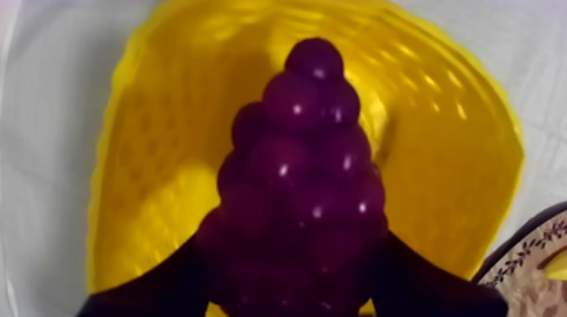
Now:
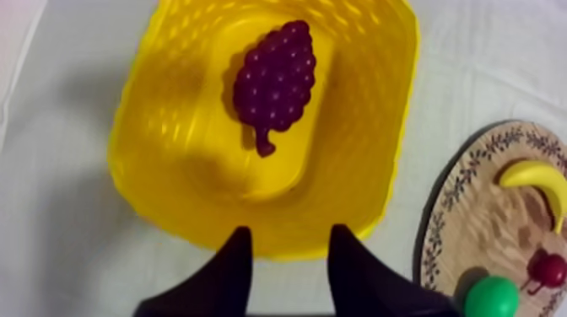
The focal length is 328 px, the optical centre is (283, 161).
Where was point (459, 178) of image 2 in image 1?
[502, 269]
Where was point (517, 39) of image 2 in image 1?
out of view
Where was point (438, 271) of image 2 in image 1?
out of view
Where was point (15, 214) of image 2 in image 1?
[22, 247]
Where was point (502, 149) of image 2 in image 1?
[559, 236]
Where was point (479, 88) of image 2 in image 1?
[559, 161]
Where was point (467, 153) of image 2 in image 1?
[519, 244]
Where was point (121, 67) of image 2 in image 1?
[105, 107]
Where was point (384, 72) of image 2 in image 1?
[451, 202]
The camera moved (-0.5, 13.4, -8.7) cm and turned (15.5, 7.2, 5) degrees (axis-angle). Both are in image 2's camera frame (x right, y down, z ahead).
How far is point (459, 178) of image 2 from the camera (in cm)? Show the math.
Same point in image 1: (502, 269)
Lens distortion: too large to triangulate
Estimated depth ~ 32.7 cm
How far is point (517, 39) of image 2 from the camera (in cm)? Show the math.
Same point in image 1: out of view, so can't triangulate
Estimated depth ~ 35.1 cm
